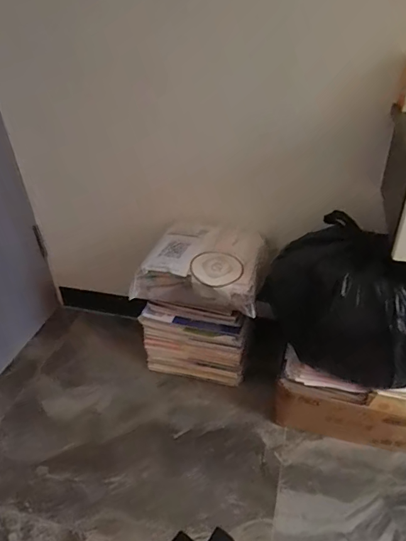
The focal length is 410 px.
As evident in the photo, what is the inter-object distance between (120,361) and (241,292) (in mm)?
543

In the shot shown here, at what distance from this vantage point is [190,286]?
1.05 metres

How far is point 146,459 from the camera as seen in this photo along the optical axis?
1.07 metres

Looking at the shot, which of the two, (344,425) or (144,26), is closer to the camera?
(144,26)

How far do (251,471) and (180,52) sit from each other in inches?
38.68

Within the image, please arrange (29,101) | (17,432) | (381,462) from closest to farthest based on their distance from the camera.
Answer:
(29,101) < (381,462) < (17,432)

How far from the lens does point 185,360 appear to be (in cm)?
123.7

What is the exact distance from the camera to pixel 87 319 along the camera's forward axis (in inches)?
58.84

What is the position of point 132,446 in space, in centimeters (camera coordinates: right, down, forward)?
(-18.9, 47.0, 109.9)

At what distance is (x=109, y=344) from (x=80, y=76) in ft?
4.05

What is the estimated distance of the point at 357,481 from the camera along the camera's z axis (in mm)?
1007

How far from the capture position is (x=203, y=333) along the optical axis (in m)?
1.16

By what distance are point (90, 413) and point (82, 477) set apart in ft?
0.60

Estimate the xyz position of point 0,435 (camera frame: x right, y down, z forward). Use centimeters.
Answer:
(-55.9, 45.6, 114.0)

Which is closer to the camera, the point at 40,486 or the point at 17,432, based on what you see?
the point at 40,486

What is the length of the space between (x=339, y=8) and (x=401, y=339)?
59.5cm

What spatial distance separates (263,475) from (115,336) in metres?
0.67

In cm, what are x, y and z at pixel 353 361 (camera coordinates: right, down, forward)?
(34.3, 20.9, 94.0)

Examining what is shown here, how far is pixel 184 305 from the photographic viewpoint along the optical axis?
111.3cm

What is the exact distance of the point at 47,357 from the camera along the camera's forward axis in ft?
4.50

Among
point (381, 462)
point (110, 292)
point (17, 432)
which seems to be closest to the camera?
point (381, 462)

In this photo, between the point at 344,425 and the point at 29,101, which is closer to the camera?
the point at 29,101

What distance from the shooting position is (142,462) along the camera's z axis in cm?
106.1
